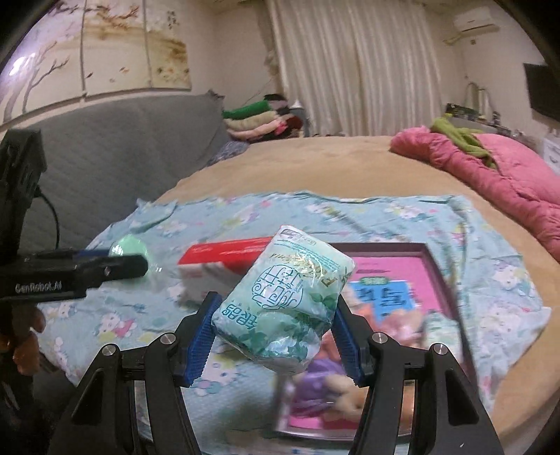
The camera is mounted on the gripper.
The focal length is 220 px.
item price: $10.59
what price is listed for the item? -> $10.59
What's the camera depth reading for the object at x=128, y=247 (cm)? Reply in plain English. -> Seen from the camera, the object at x=128, y=247 lies at a depth of 14.7 centimeters.
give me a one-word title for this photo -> gripping
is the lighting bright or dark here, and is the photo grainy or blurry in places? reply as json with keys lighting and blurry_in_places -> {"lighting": "bright", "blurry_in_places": true}
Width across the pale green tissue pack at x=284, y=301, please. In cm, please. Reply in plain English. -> Measured across, the pale green tissue pack at x=284, y=301 comes to 5.0 centimeters.
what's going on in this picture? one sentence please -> a black gripper is holding a pale patterned pack over a bed, with a tray of assorted items and a red and white box on the sheet below.
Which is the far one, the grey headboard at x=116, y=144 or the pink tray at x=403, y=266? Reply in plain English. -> Of the grey headboard at x=116, y=144 and the pink tray at x=403, y=266, the more distant from the viewpoint is the grey headboard.
